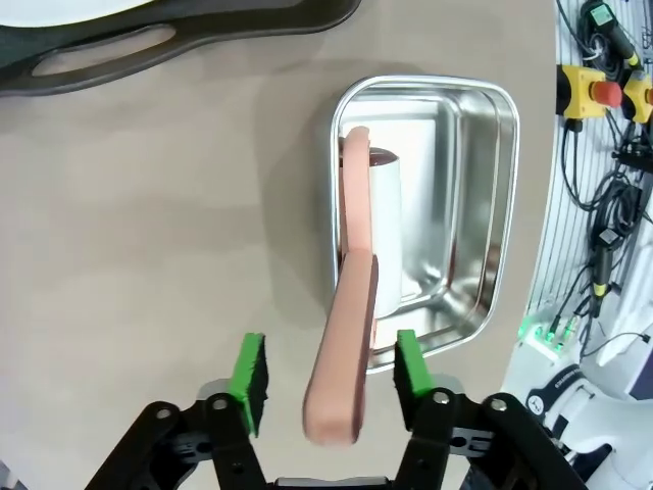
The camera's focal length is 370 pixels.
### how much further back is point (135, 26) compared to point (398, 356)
2.2 cm

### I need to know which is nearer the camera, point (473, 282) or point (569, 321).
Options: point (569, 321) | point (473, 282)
point (473, 282)

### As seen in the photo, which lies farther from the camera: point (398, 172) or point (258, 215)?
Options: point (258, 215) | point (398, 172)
point (258, 215)

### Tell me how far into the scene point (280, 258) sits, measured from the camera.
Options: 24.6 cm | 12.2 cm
24.6 cm

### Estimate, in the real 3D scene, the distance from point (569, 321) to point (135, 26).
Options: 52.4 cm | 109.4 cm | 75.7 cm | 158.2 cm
75.7 cm

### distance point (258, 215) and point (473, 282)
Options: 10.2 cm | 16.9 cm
16.9 cm

